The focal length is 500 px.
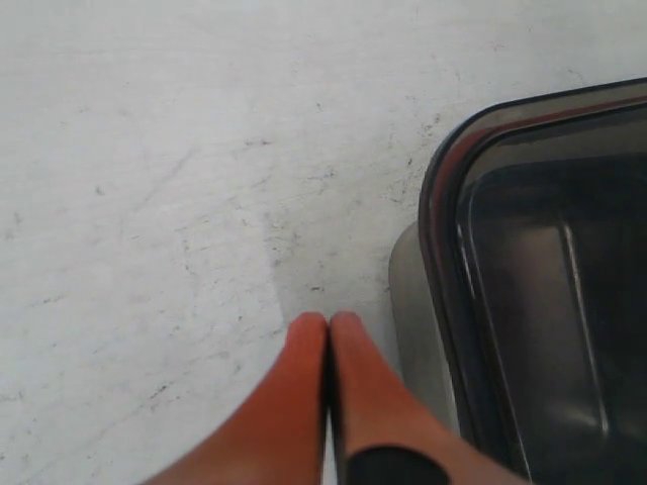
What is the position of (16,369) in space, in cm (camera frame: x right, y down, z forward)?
(-10.6, 5.2, 17.4)

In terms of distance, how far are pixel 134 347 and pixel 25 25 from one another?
0.13 meters

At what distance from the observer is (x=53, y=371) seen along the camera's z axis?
17.8cm

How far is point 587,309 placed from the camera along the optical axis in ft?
0.81

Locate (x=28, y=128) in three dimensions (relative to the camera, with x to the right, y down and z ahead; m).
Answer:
(-0.109, -0.034, 0.187)

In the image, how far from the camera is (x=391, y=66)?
24.2 cm

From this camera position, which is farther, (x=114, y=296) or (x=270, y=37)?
(x=270, y=37)

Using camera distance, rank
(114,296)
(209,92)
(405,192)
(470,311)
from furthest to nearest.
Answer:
(405,192) → (209,92) → (114,296) → (470,311)

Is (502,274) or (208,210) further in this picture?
(502,274)

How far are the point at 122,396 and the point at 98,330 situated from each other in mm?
26

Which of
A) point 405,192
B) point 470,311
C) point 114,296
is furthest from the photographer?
point 405,192

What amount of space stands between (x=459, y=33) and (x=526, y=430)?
0.644ft

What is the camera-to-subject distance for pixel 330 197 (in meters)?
0.22

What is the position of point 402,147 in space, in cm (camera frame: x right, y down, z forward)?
(3.8, -3.5, 23.8)

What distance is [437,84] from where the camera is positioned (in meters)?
0.25

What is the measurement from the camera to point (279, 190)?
0.21m

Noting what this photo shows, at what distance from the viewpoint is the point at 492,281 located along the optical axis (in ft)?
0.77

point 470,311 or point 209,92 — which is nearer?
point 470,311

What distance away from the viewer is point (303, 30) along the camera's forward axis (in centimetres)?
22.9

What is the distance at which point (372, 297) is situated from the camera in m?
0.22

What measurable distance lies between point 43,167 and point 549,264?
226mm

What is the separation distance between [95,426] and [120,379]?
1.8 centimetres

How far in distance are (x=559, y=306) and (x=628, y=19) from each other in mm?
185
